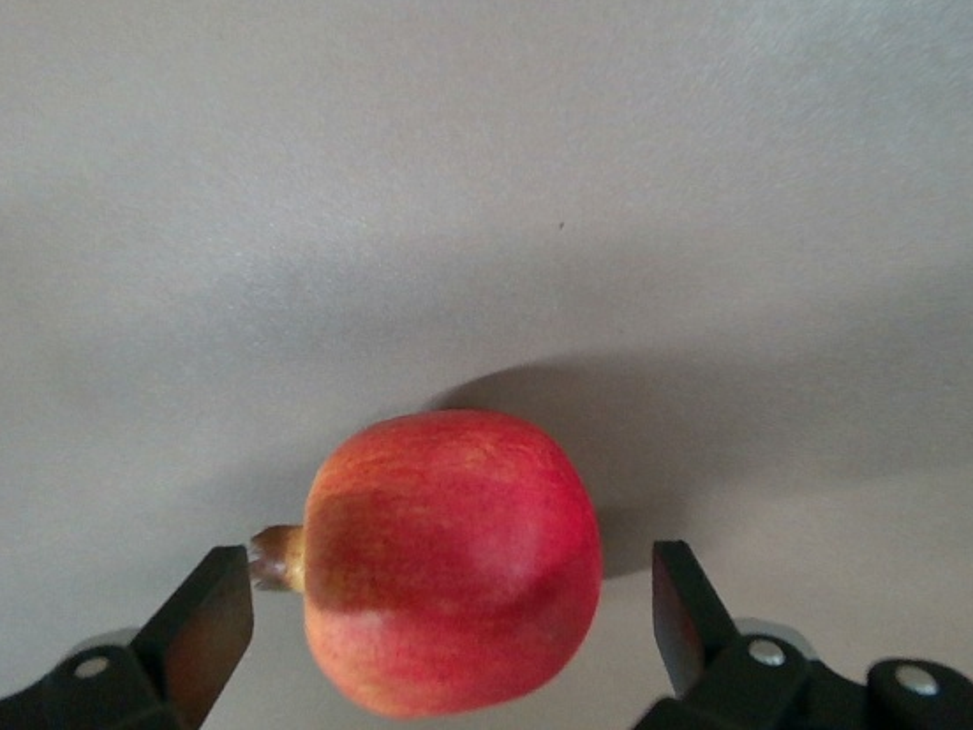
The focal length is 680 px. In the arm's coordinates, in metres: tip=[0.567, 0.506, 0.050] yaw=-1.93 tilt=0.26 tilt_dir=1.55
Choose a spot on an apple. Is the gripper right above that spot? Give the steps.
Apple: pixel (448, 565)
Where the gripper would land: (452, 557)
Offset right in the image ≈ 0.003 m
Offset up in the image ≈ 0.006 m
Image right, in the arm's axes = (cos(yaw), sin(yaw)) = (cos(-1.93), sin(-1.93)) = (-0.352, -0.936)
Image up, in the arm's axes = (-sin(yaw), cos(yaw)) = (0.936, -0.352)
Move = offset right × image right + offset up × image up = 0.003 × (-0.352, -0.936) + 0.006 × (0.936, -0.352) = (0.005, -0.005) m
Target = tip + move = (0.567, 0.506) + (0.005, -0.005) = (0.572, 0.501) m
Length of the move = √(0.005² + (-0.005)²) = 0.007 m
Lined up (within 0.02 m)? 0.007 < 0.02, so yes
